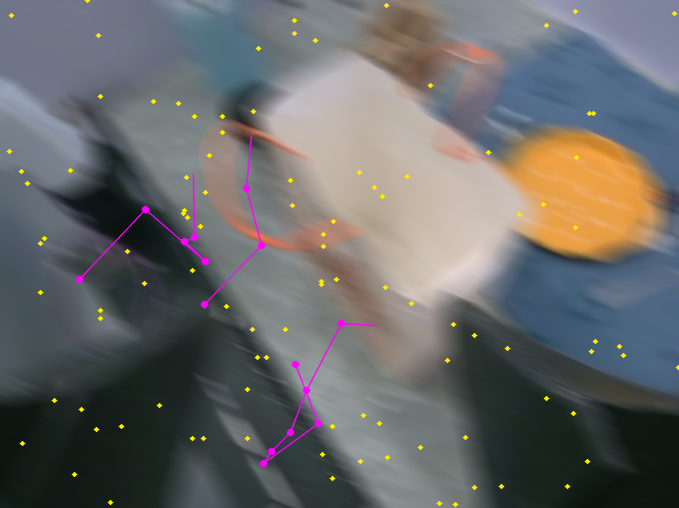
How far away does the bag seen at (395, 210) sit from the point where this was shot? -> 52.4 centimetres
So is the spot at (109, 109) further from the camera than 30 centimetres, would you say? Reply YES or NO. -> YES
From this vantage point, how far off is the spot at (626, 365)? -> 49.7 centimetres
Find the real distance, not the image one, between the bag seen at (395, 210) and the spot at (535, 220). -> 19.8 centimetres
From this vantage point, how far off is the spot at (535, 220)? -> 57.8 centimetres
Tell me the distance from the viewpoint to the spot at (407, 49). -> 65.5 centimetres
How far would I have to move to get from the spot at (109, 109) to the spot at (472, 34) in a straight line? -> 63.8 centimetres
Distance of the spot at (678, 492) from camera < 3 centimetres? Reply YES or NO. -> NO
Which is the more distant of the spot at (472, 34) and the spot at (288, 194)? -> the spot at (472, 34)
